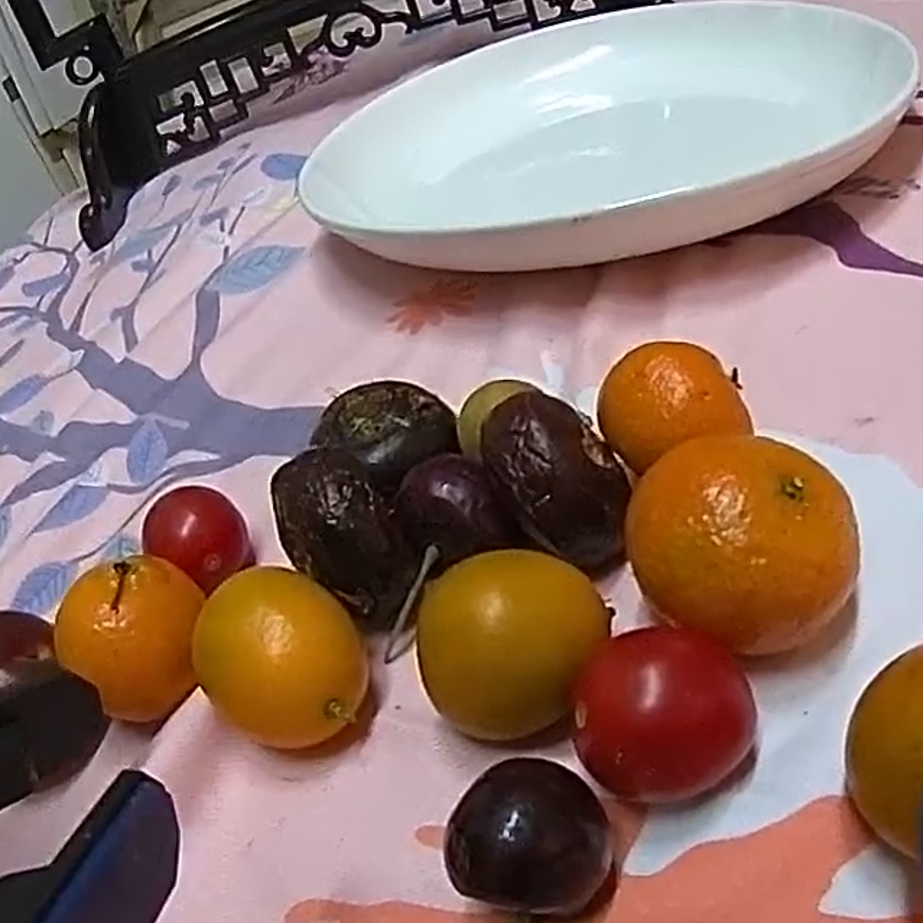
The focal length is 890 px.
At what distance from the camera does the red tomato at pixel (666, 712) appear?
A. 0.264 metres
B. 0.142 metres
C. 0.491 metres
B
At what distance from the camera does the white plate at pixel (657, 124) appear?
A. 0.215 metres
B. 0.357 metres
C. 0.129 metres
B
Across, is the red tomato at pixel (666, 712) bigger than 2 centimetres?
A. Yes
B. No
A
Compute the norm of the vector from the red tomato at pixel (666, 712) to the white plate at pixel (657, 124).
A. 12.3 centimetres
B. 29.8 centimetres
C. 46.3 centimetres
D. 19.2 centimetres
B
